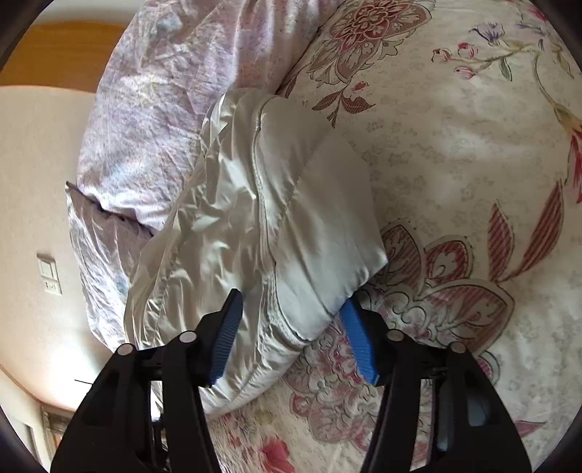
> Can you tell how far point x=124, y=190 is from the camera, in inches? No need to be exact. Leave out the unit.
12
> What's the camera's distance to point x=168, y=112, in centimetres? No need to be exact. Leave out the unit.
24
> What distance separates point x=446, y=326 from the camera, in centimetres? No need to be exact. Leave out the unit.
8
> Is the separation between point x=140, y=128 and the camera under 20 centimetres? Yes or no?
no
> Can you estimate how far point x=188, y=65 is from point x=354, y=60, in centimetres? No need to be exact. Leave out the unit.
21
